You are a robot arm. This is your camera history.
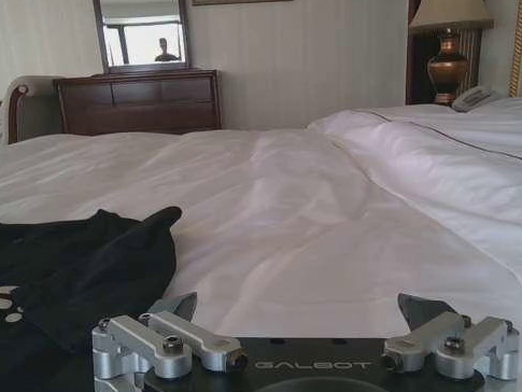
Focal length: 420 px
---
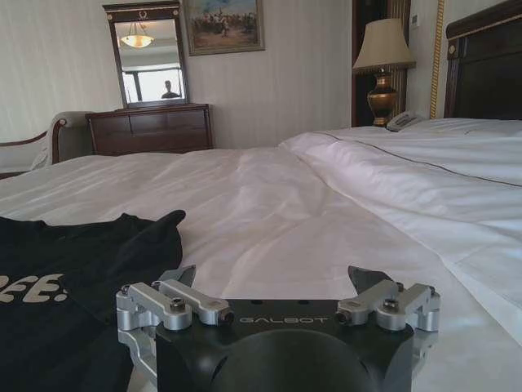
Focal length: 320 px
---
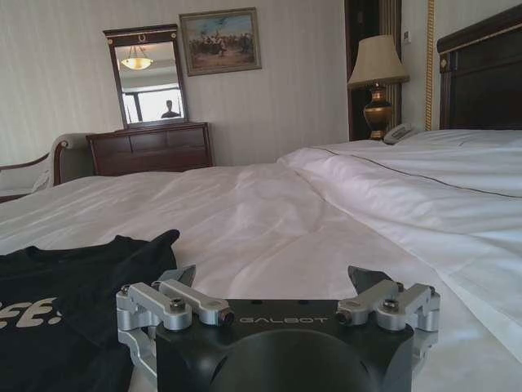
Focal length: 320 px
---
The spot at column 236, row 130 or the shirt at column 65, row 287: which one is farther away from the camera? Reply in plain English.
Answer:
The more distant is the spot at column 236, row 130.
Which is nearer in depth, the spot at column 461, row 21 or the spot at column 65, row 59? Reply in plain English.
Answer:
Closer: the spot at column 461, row 21
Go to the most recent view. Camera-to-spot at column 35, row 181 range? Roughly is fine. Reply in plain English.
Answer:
I'd say 3.4 meters.
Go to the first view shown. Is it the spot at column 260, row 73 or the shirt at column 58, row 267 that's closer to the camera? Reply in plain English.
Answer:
The nearer one is the shirt at column 58, row 267.
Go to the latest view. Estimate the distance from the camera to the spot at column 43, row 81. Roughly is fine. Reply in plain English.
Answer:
3.3 meters, roughly.
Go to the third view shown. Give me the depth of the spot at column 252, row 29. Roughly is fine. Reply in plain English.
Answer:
It's 3.4 meters away.
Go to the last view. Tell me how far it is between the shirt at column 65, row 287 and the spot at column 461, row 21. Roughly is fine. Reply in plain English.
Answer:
About 2.2 meters.
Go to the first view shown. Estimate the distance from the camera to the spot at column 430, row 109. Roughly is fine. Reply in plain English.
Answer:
It's 1.4 meters away.
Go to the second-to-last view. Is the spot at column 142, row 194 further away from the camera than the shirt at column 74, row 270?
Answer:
yes
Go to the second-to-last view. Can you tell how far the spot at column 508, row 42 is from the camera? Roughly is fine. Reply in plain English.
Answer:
Looks like 1.5 meters.
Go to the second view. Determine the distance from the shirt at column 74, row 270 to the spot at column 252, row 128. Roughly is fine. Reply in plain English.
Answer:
3.3 meters
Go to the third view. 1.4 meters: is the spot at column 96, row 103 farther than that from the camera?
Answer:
yes
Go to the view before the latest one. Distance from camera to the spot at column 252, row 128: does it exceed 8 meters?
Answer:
no
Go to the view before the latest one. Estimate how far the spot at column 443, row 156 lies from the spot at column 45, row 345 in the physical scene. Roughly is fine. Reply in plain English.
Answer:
Somewhere around 0.7 meters.
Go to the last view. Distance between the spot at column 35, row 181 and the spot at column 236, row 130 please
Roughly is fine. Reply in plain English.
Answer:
Just about 2.2 meters.
